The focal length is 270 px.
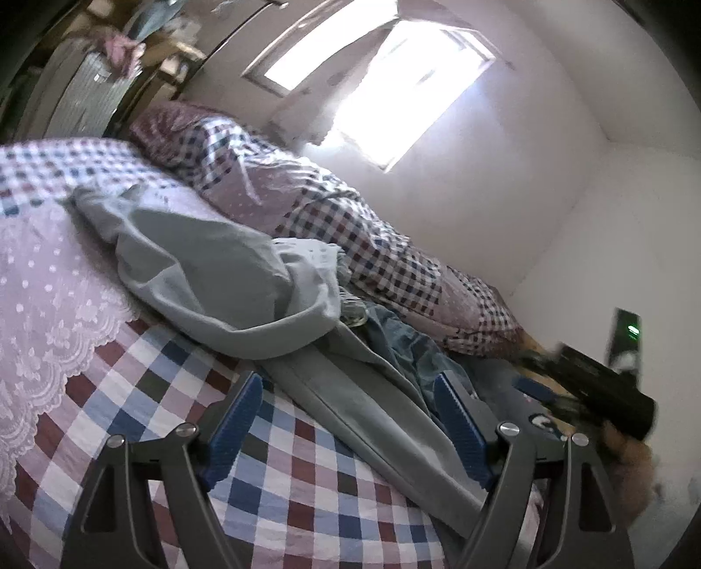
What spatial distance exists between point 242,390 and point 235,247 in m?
0.265

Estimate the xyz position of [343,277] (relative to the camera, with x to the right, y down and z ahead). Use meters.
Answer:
(-0.003, -0.056, 0.567)

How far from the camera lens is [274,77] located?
101.7 centimetres

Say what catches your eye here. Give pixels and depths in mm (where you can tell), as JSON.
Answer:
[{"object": "bed", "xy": [307, 473], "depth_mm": 208}, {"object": "window", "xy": [386, 88]}]

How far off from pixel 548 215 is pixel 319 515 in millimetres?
2030

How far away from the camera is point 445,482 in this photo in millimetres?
248

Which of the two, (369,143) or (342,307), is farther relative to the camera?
(369,143)

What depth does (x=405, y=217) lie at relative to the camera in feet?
4.432

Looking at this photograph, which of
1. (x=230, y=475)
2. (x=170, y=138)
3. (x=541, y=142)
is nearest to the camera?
(x=230, y=475)

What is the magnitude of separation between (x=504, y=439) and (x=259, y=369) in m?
0.267

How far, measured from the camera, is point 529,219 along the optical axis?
139.7 cm

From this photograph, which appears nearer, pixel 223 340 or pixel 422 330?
pixel 223 340

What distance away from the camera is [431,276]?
39.73 inches

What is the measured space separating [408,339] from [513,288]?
1.478 meters

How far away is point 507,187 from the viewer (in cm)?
131.1

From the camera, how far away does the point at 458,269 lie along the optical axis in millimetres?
1487

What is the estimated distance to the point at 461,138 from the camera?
119.0 cm

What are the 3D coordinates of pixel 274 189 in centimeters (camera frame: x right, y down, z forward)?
(-20.7, -33.8, 72.3)
